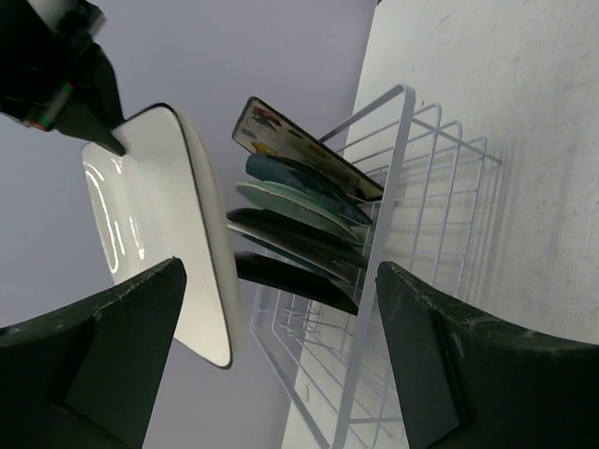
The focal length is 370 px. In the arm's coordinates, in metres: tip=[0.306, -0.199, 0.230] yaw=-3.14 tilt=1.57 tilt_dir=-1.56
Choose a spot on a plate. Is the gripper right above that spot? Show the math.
Plate: at (294, 168)
Spot straight below the gripper: right of the image
Error right in the image ≈ -0.163 m
Error up in the image ≈ 0.256 m
Image right, in the arm's axes = (cos(yaw), sin(yaw)) = (cos(-3.14), sin(-3.14)) = (-1.000, -0.002)
Image up, in the arm's axes = (-sin(yaw), cos(yaw)) = (0.002, -1.000)
Move = error right × image right + error up × image up = -0.163 × (-1.000, -0.002) + 0.256 × (0.002, -1.000) = (0.164, -0.256) m
Goal = tip + move = (0.306, -0.199) + (0.164, -0.256) = (0.470, -0.455) m
Distance to move = √(0.164² + (-0.256)²) = 0.304 m
Lined up (within 0.02 m)? 0.304 ≥ 0.02, so no
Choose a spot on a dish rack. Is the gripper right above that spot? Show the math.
Dish rack: at (328, 354)
Spot straight below the gripper: right of the image
Error right in the image ≈ -0.372 m
Error up in the image ≈ 0.117 m
Image right, in the arm's axes = (cos(yaw), sin(yaw)) = (cos(-3.14), sin(-3.14)) = (-1.000, -0.002)
Image up, in the arm's axes = (-sin(yaw), cos(yaw)) = (0.002, -1.000)
Move = error right × image right + error up × image up = -0.372 × (-1.000, -0.002) + 0.117 × (0.002, -1.000) = (0.372, -0.116) m
Goal = tip + move = (0.306, -0.199) + (0.372, -0.116) = (0.678, -0.315) m
Distance to move = √(0.372² + (-0.116)²) = 0.390 m
Lined up (within 0.02 m)? 0.390 ≥ 0.02, so no
